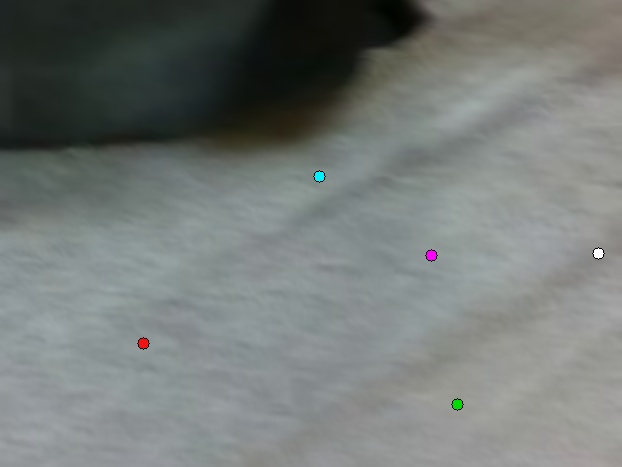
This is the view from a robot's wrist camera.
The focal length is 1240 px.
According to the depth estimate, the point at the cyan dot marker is 46 centimetres from the camera.
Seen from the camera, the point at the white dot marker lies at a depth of 47 centimetres.
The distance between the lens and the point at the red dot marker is 40 centimetres.
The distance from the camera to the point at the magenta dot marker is 45 centimetres.
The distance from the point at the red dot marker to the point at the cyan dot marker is 10 centimetres.
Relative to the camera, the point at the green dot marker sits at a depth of 42 centimetres.
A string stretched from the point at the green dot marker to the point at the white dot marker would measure 9 centimetres.
